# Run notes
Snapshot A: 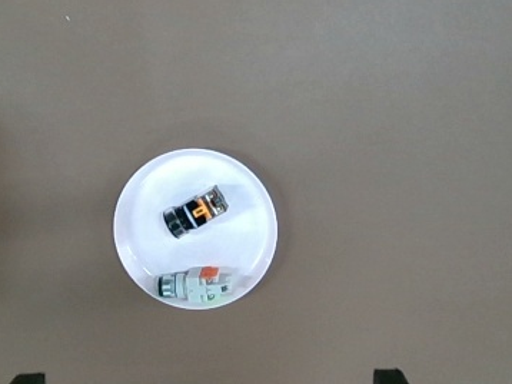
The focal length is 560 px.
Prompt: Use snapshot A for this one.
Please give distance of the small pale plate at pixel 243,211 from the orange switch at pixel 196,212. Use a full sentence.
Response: Measured point to point, the small pale plate at pixel 243,211 and the orange switch at pixel 196,212 are 6.1 centimetres apart.

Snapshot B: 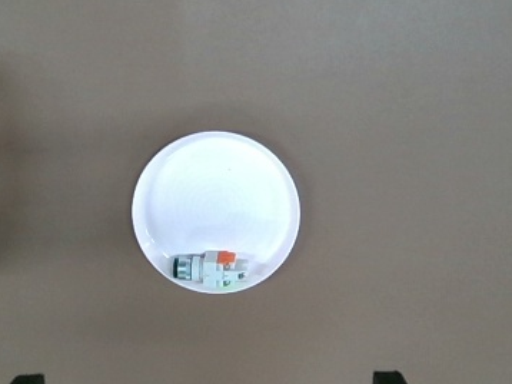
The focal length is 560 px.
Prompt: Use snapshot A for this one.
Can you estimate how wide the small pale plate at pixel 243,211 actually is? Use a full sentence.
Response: The physical width of the small pale plate at pixel 243,211 comes out to 18.6 centimetres.

